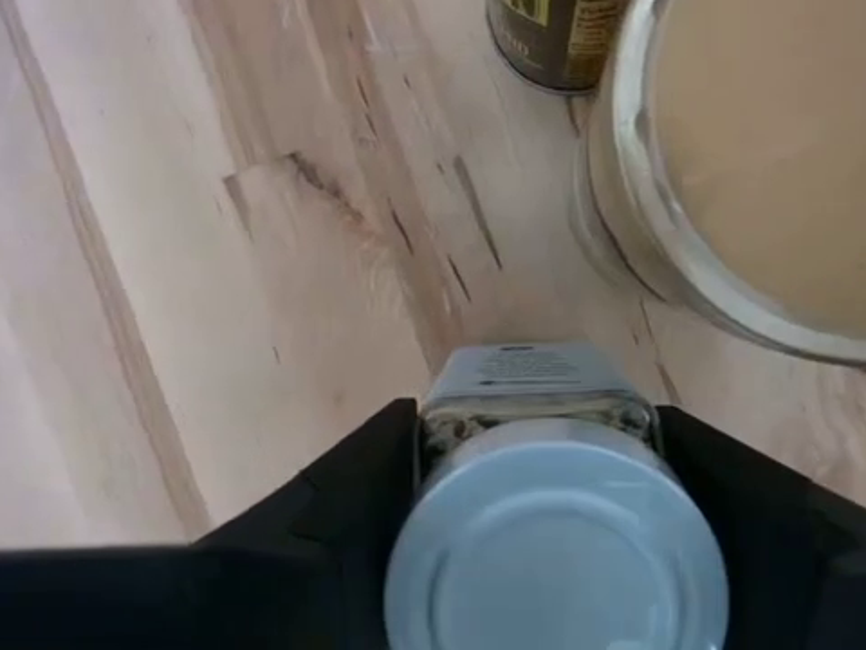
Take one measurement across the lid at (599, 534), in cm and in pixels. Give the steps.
Actual span ≈ 3.9 cm
Opposite edges: (401, 534), (711, 534)
Apparent span = 711 − 401 = 310 px
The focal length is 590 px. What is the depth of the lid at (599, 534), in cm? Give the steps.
Distance from the camera = focal length × actual span ÷ apparent span = 590 × 3.9 ÷ 310 = 7.4 cm
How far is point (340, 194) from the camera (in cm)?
17.9
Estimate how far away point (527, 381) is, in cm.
11.2
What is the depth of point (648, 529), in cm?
7.2
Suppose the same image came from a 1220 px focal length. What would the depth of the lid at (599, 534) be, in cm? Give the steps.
Distance from the camera = focal length × actual span ÷ apparent span = 1220 × 3.9 ÷ 310 = 15.3 cm
